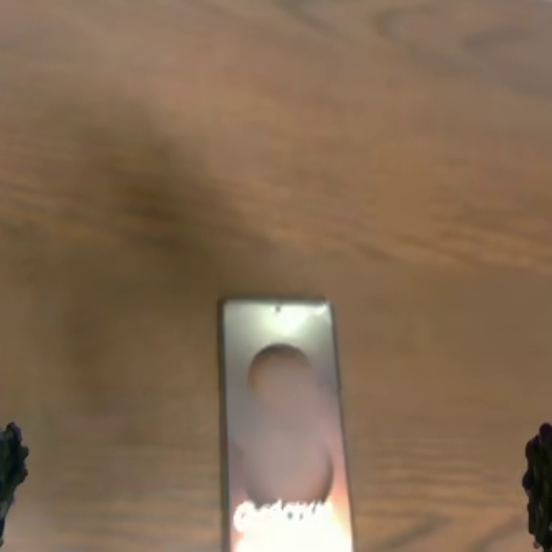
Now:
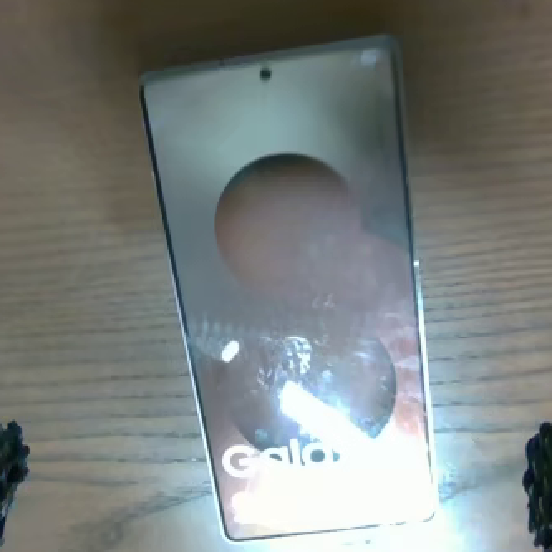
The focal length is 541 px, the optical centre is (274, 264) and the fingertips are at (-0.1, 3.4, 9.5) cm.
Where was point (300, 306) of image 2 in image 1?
[285, 423]
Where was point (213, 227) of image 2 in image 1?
[247, 373]
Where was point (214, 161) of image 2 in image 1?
[251, 341]
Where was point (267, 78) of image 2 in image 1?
[278, 311]
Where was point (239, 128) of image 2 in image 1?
[264, 329]
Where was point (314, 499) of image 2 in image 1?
[284, 545]
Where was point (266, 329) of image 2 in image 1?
[266, 433]
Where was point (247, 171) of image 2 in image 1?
[266, 350]
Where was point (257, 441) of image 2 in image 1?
[257, 499]
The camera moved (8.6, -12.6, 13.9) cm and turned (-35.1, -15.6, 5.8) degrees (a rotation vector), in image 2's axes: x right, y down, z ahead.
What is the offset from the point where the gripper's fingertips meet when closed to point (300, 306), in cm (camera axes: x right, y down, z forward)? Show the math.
In image 1: (285, 423)
Lens distortion: small
Corrected for the turn = (285, 423) rotated by (35.1, 15.6, -5.8) degrees = (442, 68)
Parallax in y = 68 - 306 = -238 px
Pixels from centre = 68 - 264 = -196 px
Depth = (focal length * move down - pixels from centre * move ahead) / parallax = (541 * (-12.6) - (-196) * 13.9) / (-238) = (-6816.6 - (-2724.4)) / (-238) = -4092.2 / (-238) = 17.2 cm
Right of the camera = (x - centre x) * depth / focal length = (300 - 274) * 17.2 / 541 = 0.8 cm
Down from the camera = (y - centre y) * depth / focal length = (306 - 264) * 17.2 / 541 = 1.3 cm
From the fingertips = (right, down, depth) - fingertips = (0.8, 1.3, 17.2) - (-0.1, 3.4, 9.5) = (0.9, -2.1, 7.7) cm
Between the fingers? no
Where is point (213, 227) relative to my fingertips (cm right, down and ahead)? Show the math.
In image 1: (247, 373)
Lens distortion: small
Corrected for the turn = (247, 373) rotated by (35.1, 15.6, -5.8) degrees = (398, 17)
Parallax in y = 17 - 227 = -210 px
Pixels from centre = 17 - 264 = -247 px
Depth = (focal length * move down - pixels from centre * move ahead) / parallax = (541 * (-12.6) - (-247) * 13.9) / (-210) = (-6816.6 - (-3433.3)) / (-210) = -3383.3 / (-210) = 16.1 cm
Right of the camera = (x - centre x) * depth / focal length = (213 - 274) * 16.1 / 541 = -1.8 cm
Down from the camera = (y - centre y) * depth / focal length = (227 - 264) * 16.1 / 541 = -1.1 cm
From the fingertips = (right, down, depth) - fingertips = (-1.8, -1.1, 16.1) - (-0.1, 3.4, 9.5) = (-1.7, -4.5, 6.6) cm
Between the fingers? no
